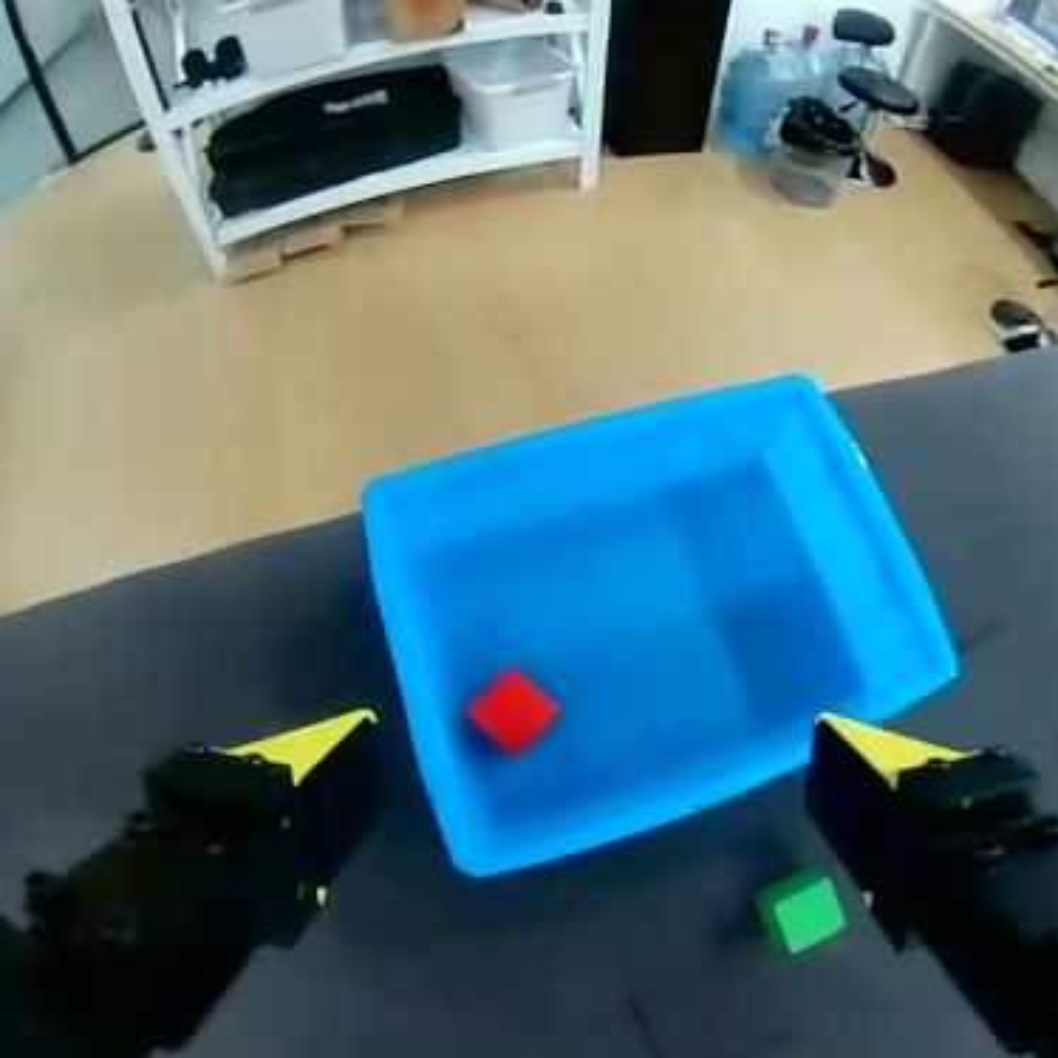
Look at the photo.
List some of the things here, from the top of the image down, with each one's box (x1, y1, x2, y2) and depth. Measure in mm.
- black stool: [832, 8, 922, 187], 1473 mm
- white metal shelf: [164, 8, 588, 130], 1022 mm
- blue water jug: [716, 28, 792, 158], 1504 mm
- white plastic storage box: [447, 40, 577, 147], 1270 mm
- black duffel bag: [207, 62, 461, 215], 1195 mm
- white metal shelf: [215, 122, 583, 246], 1404 mm
- blue plastic bin: [362, 376, 956, 877], 307 mm
- red cube: [467, 670, 557, 755], 243 mm
- green cube: [755, 868, 846, 953], 212 mm

